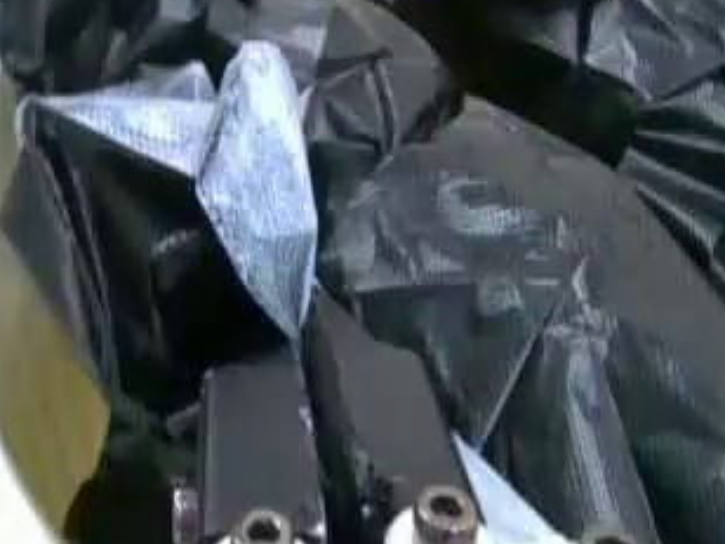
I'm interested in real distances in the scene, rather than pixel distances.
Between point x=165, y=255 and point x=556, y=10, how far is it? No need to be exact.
Somewhere around 15 cm.
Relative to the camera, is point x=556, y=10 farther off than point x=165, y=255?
yes
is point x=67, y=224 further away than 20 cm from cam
no
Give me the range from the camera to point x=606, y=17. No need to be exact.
24 cm.
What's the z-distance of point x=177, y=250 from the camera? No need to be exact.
Roughly 13 cm from the viewpoint.
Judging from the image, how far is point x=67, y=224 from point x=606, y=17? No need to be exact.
Approximately 17 cm.
